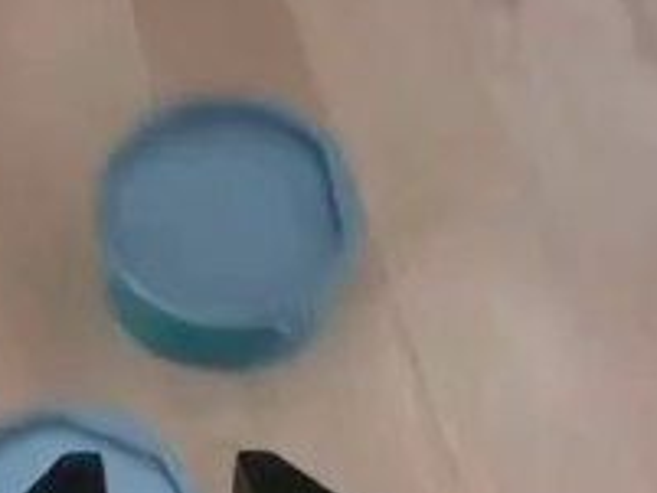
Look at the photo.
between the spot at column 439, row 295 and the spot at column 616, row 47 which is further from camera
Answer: spot at column 616, row 47
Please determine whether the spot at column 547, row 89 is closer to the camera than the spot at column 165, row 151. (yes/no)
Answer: No.
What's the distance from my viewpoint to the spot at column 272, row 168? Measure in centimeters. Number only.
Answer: 27.6
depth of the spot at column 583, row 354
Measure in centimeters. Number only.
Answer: 29.3
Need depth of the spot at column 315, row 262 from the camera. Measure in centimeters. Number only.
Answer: 26.4
